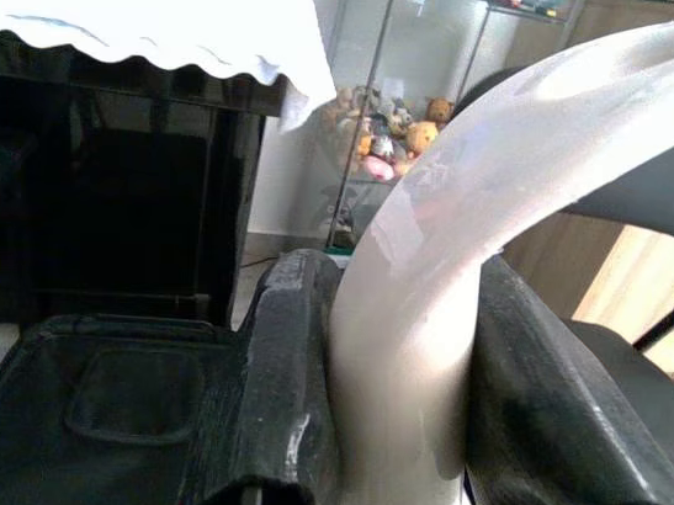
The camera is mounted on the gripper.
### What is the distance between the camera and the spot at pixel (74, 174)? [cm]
87.5 centimetres

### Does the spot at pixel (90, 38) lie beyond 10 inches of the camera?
Yes

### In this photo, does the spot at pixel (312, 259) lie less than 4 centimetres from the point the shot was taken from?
No

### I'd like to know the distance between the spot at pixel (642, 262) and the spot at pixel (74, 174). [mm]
1151 millimetres

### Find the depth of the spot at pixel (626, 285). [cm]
108.3 centimetres

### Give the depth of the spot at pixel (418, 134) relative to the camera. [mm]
1144 millimetres

